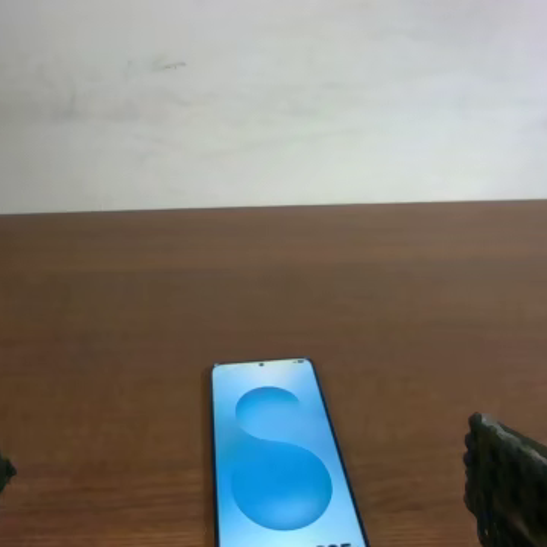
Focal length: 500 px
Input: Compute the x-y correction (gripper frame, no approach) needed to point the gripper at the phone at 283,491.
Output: 2.5 centimeters right / 15.4 centimeters down
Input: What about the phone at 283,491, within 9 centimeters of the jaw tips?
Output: no
